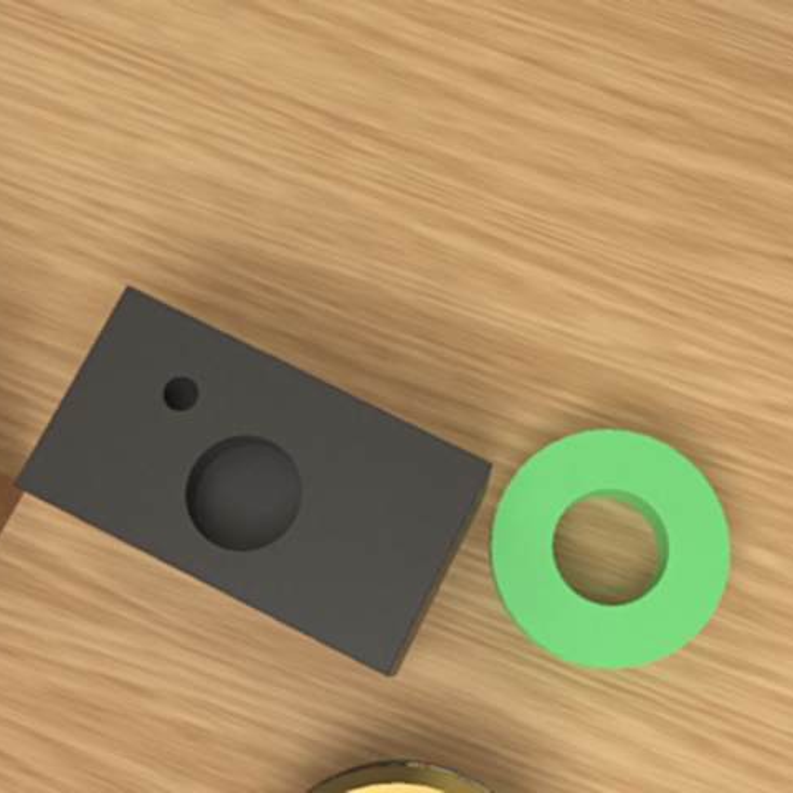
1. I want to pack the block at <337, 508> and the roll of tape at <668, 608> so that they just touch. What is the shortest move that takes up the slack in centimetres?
0.5
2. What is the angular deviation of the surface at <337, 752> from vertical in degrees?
90
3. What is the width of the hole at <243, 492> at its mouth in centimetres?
2.8
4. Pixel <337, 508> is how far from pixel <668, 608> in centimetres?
9.9
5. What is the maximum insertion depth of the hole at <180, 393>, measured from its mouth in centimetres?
1.1
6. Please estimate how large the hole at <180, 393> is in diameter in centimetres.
0.9
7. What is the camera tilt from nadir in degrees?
12
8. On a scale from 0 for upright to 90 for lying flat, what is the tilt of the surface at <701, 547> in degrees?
90
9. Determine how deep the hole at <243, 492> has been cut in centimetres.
1.4
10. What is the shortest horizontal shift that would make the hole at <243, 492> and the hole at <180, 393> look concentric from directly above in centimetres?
2.9
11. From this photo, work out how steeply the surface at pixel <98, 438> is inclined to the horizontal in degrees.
0
